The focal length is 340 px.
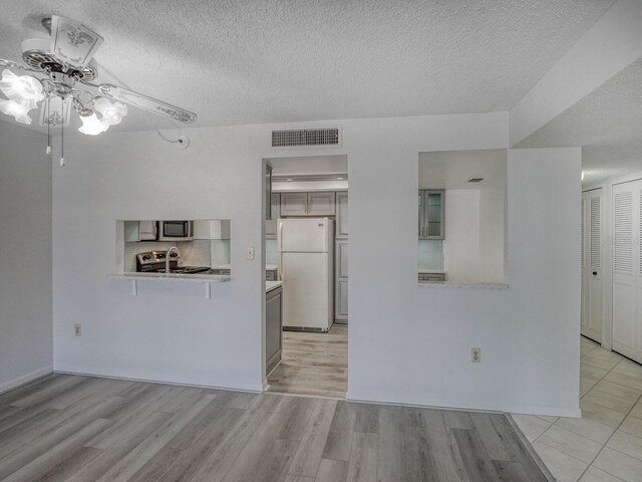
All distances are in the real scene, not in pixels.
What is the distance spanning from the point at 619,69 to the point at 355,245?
1.87m

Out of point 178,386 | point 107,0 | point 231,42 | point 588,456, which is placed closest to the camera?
point 107,0

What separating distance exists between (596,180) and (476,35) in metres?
3.55

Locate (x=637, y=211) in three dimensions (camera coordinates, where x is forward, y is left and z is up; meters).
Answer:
(3.56, -3.31, 0.31)

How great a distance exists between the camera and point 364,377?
2816 millimetres

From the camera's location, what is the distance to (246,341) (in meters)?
2.99

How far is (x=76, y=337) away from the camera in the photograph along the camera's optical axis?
3.33 m

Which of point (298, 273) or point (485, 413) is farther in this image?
point (298, 273)

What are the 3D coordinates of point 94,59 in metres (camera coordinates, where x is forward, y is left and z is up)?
(1.86, 1.24, 0.99)

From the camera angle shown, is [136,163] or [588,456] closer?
[588,456]

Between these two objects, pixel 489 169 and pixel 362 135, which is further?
pixel 489 169

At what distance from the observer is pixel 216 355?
120 inches

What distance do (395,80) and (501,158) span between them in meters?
1.39

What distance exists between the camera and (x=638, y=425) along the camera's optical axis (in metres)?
2.49

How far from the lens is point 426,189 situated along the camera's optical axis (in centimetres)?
485

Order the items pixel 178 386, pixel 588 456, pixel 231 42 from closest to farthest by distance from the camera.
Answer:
1. pixel 231 42
2. pixel 588 456
3. pixel 178 386

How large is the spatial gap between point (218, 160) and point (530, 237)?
2.65 meters

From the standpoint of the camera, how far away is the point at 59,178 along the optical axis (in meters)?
3.34

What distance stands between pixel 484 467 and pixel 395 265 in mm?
1414

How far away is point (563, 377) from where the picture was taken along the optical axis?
8.47 feet

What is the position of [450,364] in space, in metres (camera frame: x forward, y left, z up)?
(2.72, -1.04, -0.98)

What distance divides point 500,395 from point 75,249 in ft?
13.2

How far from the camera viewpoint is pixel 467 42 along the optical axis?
5.52 feet
